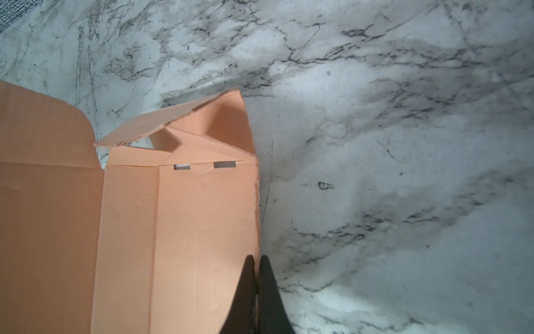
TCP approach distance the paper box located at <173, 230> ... 0.04 meters
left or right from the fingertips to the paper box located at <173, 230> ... left
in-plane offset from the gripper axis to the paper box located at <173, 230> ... 0.07 meters left, then 0.02 meters down
